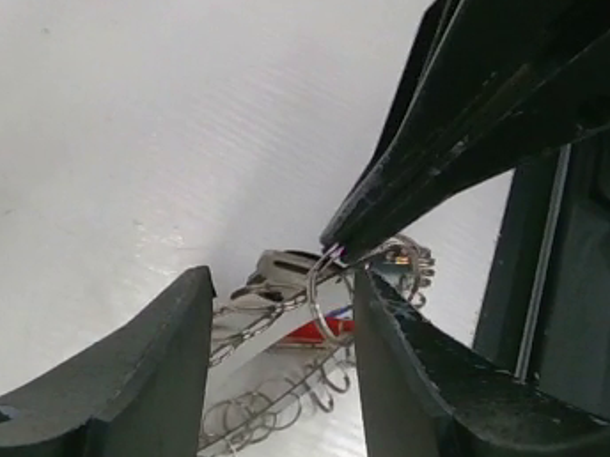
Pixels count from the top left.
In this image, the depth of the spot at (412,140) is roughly 16.2 centimeters.
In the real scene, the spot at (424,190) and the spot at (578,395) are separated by 23.9 centimeters, point to point.
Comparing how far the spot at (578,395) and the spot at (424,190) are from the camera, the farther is the spot at (578,395).
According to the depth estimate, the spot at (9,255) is 29.1 centimeters from the camera.
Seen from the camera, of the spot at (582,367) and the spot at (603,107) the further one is the spot at (582,367).
